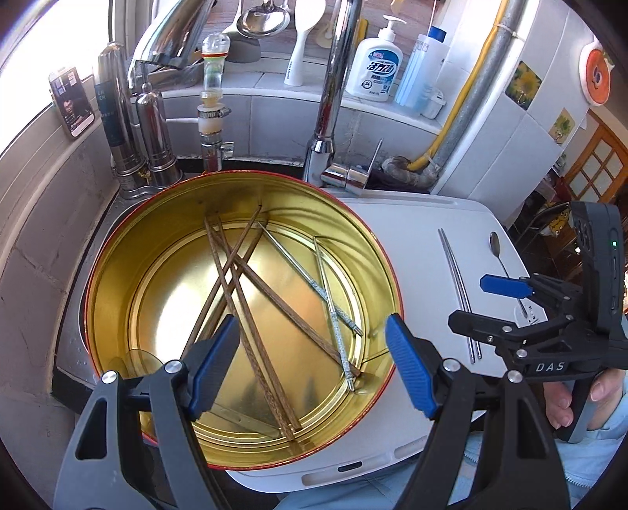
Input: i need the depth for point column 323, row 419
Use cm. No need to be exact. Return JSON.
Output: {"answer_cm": 19}
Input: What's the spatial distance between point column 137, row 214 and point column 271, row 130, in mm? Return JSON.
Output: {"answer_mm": 312}
